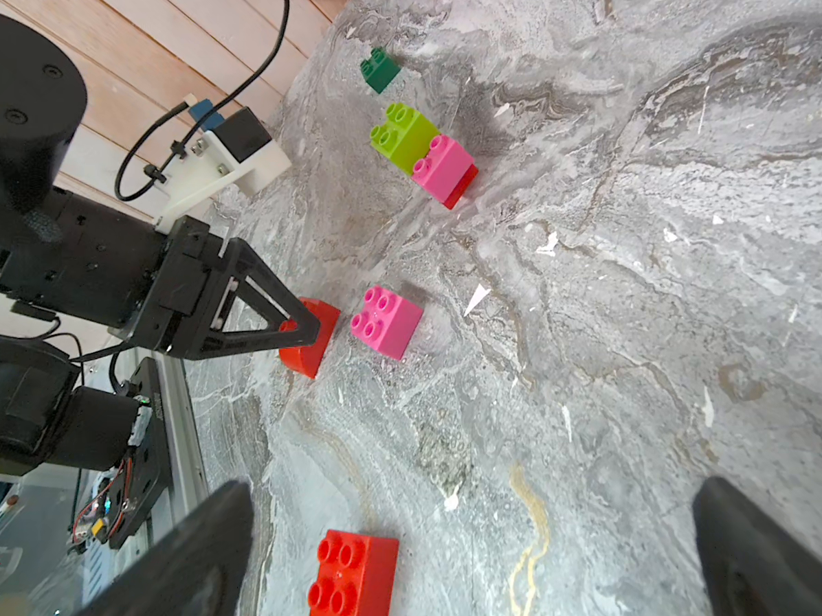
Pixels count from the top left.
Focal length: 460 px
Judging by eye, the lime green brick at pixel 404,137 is 11 inches from the camera.
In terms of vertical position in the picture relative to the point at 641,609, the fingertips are further up.
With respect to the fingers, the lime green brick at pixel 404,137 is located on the left.
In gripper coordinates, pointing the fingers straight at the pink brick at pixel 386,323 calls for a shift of 2 inches to the left and 3 inches down.
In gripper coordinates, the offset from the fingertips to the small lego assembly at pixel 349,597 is 2 inches to the left, 5 inches down and 2 inches forward.
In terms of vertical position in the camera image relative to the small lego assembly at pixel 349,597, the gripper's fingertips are further up.
